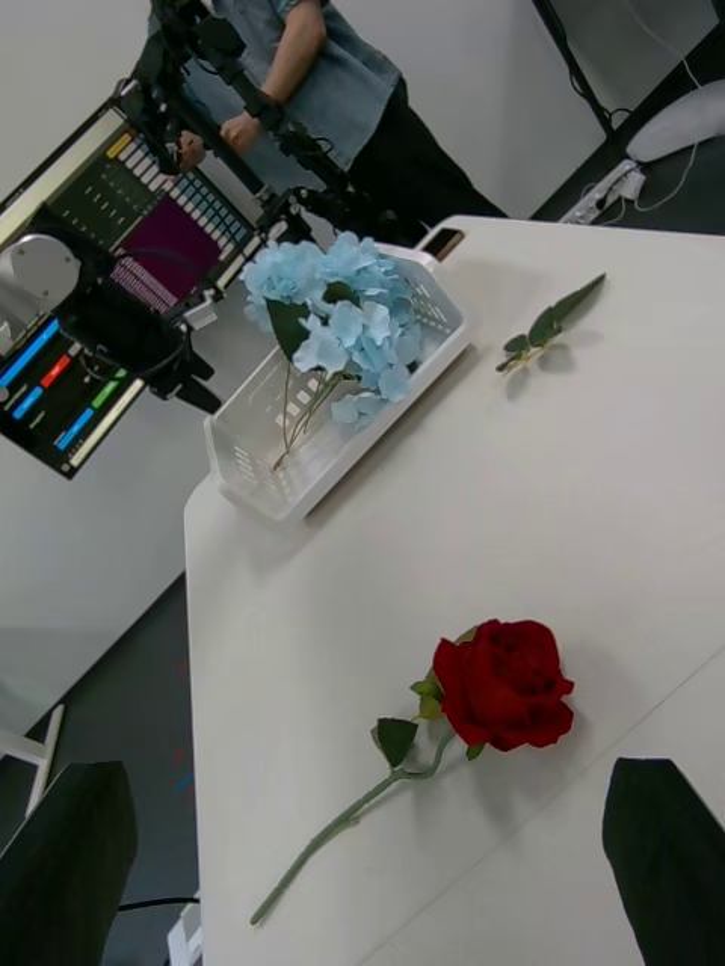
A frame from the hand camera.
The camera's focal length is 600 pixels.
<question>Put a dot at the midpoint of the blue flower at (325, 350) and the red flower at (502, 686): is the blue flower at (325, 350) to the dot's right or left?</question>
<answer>Left</answer>
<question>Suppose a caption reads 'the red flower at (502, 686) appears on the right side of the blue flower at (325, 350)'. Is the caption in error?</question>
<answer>No</answer>
